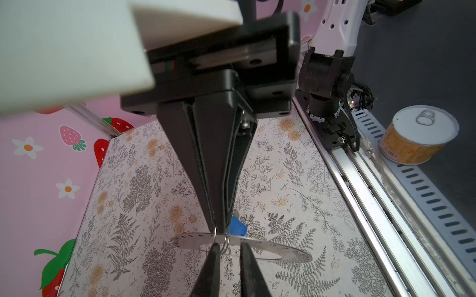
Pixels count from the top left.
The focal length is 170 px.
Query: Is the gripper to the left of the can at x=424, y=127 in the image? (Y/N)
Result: Y
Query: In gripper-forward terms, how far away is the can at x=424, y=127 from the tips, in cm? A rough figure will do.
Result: 19
